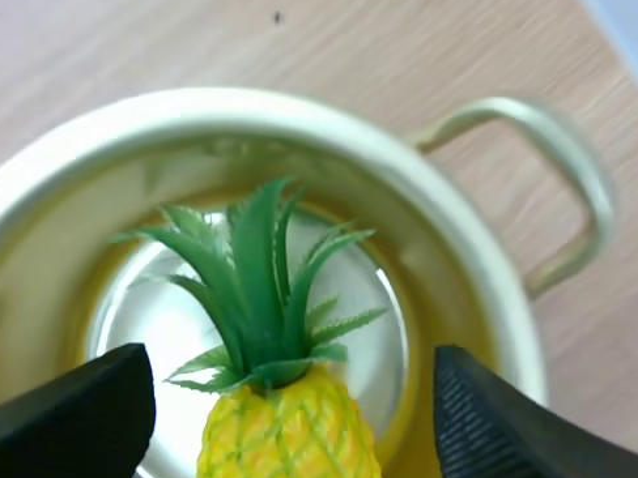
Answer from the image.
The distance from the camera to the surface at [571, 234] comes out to twenty-one centimetres.
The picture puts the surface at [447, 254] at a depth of fourteen centimetres.
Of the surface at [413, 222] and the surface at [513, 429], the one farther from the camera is the surface at [413, 222].
